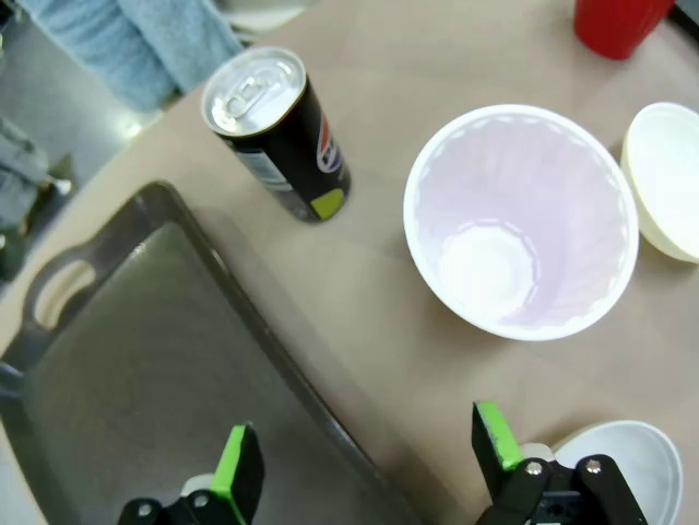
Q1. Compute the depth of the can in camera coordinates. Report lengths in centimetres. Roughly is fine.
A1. 16 cm

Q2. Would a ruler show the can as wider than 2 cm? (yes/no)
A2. yes

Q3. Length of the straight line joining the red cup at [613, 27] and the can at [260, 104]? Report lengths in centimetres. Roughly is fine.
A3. 28 cm

